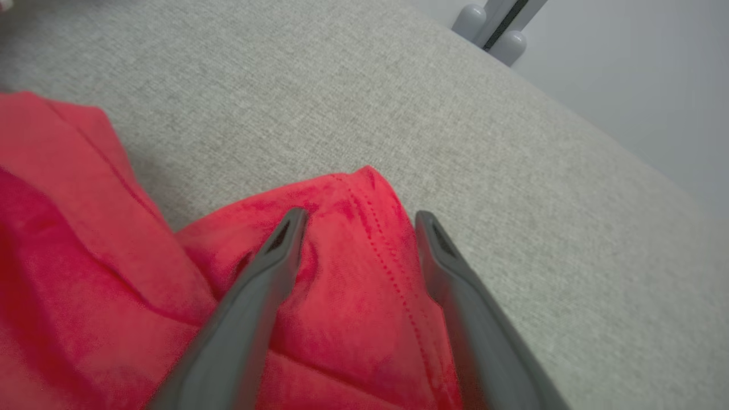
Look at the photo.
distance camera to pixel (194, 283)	7.9 centimeters
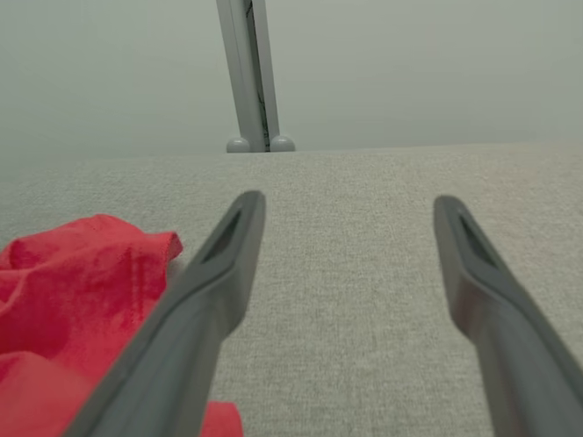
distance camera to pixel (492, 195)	29.8 centimeters
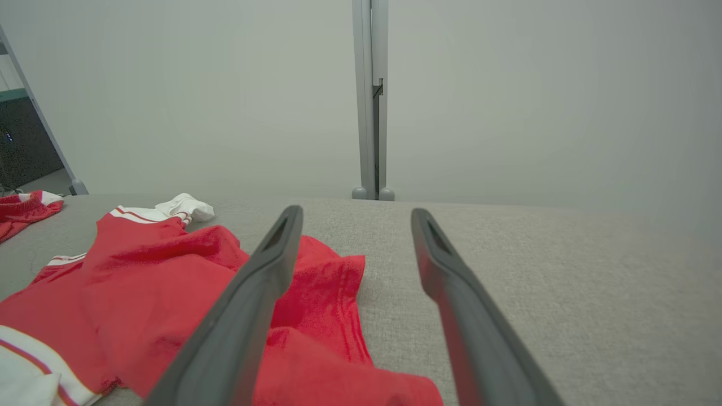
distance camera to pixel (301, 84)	60.4 centimeters
